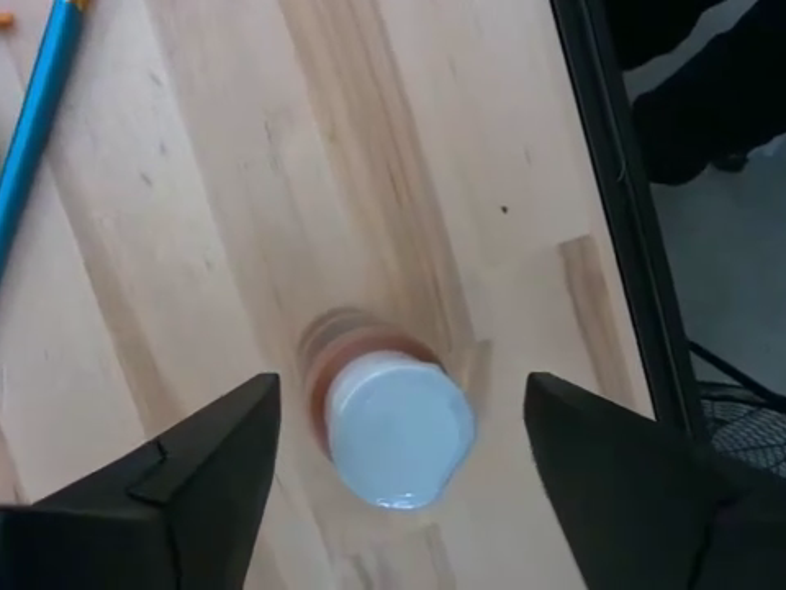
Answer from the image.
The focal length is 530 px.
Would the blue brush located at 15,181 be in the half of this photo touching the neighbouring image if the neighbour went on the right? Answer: no
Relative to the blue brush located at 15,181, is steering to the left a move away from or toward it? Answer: toward
